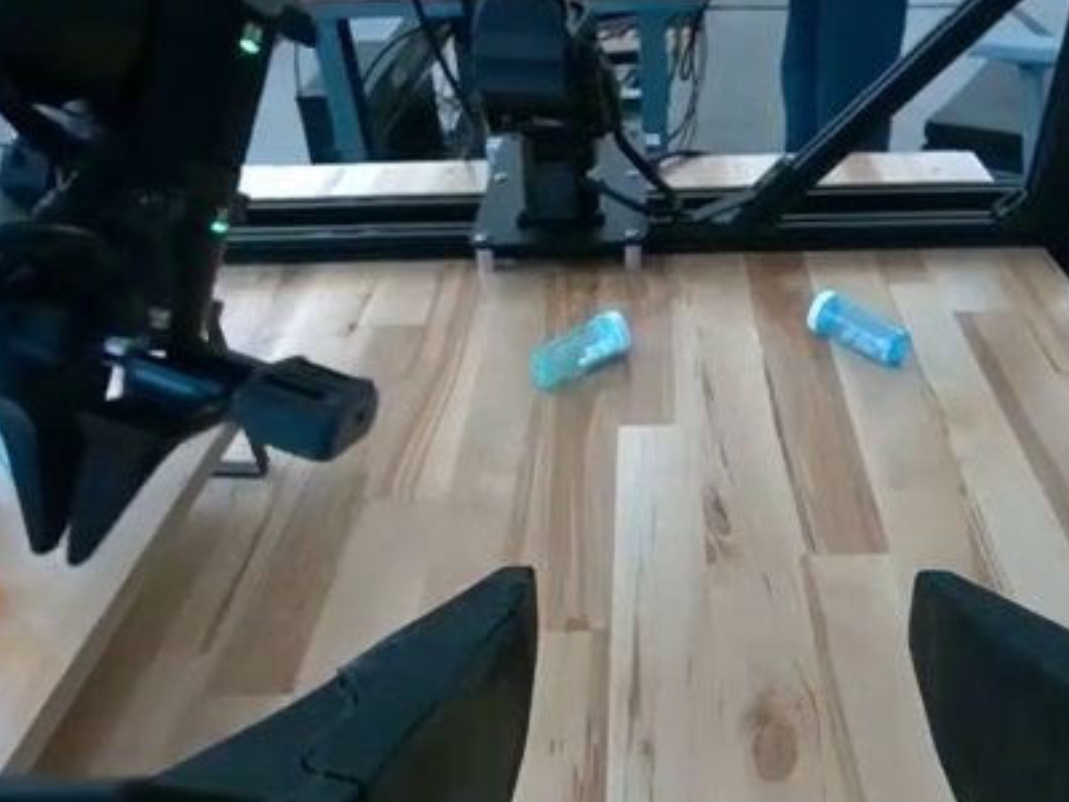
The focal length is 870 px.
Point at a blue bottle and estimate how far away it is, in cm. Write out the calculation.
Pixel: (599, 338)
Endpoints: (533, 373), (626, 326)
Size in pixels = √((626 − 533)² + (373 − 326)²) = 104 px
Actual size ≈ 6.3 cm
Distance = focal length × actual size / size in pixels = 870 × 6.3 / 104 = 52.7 cm
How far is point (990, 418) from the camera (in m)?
0.488
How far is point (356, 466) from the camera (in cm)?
46.6
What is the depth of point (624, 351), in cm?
52.6
